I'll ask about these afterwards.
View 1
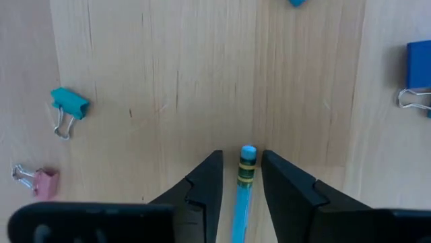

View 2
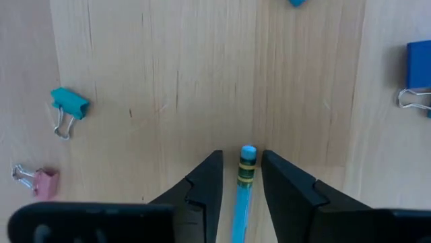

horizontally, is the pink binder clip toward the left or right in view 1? left
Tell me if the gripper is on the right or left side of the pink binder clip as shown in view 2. right
